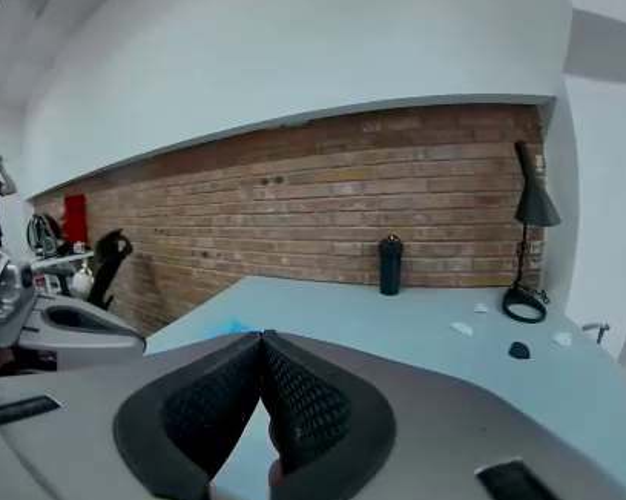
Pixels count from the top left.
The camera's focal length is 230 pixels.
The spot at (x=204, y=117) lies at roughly 796 mm from the camera.
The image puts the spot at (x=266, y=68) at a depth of 687 mm.
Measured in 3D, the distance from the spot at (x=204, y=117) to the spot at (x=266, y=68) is 331 mm.
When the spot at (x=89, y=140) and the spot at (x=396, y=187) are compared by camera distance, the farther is the spot at (x=89, y=140).
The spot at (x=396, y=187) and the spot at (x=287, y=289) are 558 mm apart.
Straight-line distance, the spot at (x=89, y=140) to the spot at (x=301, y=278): 1758 mm.
